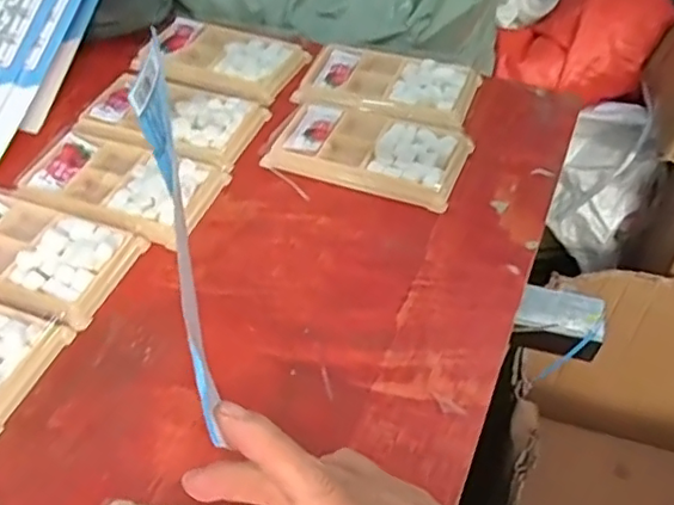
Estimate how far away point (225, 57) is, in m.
0.56
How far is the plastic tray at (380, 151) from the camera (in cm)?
48.9
